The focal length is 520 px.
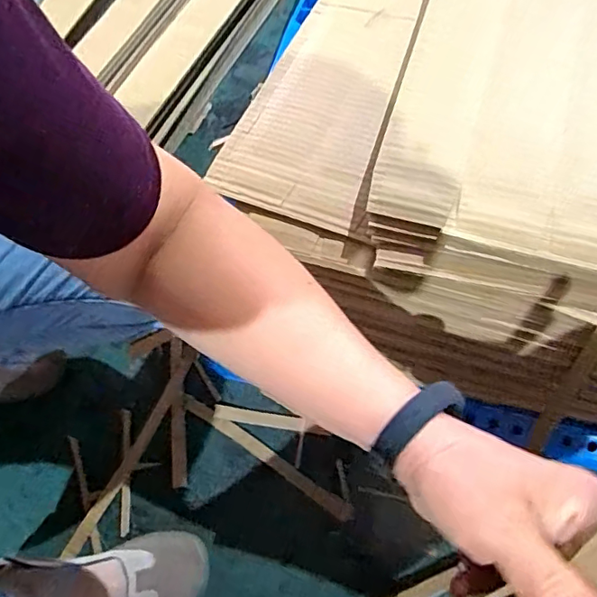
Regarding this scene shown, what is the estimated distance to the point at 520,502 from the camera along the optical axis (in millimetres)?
211

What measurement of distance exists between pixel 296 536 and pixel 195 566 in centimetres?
11.6

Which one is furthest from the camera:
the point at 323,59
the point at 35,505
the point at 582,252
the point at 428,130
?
the point at 35,505

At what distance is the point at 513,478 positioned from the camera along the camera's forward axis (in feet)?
0.720

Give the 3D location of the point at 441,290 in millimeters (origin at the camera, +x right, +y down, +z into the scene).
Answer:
(121, -6, 437)

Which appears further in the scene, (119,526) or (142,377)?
(142,377)

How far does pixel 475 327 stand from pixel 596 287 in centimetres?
9.6

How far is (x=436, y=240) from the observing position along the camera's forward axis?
427 millimetres

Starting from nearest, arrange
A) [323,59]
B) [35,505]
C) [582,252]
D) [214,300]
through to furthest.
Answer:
[214,300] < [582,252] < [323,59] < [35,505]

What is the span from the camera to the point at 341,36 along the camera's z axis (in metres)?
0.576

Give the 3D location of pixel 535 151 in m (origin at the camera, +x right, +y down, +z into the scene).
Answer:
(0.207, -0.129, 0.453)

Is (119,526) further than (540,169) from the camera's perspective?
Yes

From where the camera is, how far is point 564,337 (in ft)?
1.378

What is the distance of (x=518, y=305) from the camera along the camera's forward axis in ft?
1.393

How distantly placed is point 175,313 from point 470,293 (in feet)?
0.819

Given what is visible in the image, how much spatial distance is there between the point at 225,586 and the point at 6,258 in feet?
1.363

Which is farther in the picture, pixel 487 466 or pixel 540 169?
pixel 540 169

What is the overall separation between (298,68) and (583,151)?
0.974 feet

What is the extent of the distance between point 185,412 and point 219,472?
87mm

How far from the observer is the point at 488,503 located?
0.697 feet

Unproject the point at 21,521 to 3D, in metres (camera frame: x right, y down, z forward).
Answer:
(-0.336, 0.271, 0.626)

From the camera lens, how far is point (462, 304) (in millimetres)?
437

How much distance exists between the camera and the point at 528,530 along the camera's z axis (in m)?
0.203
